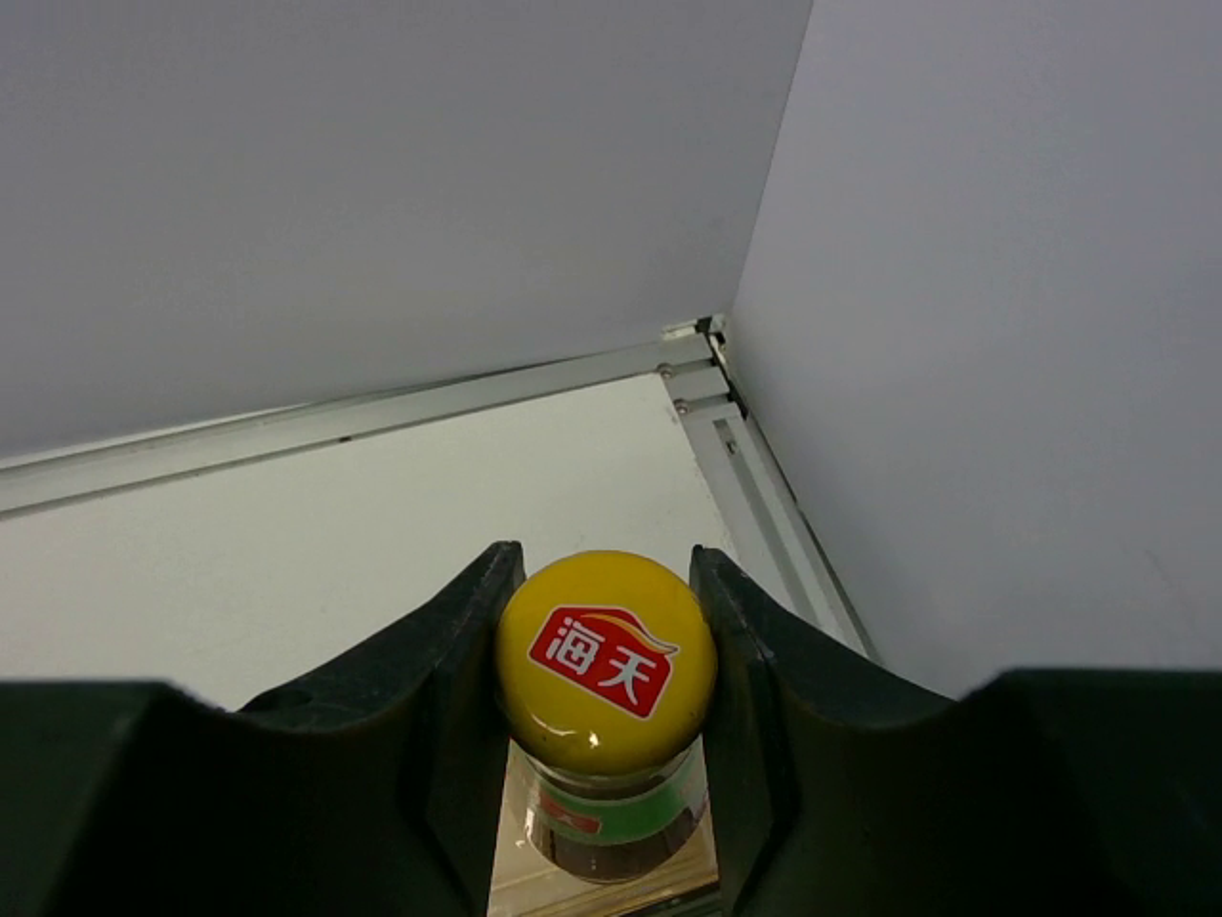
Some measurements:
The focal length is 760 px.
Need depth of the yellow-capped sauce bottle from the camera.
10.7 cm

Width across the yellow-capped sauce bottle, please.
2.7 cm

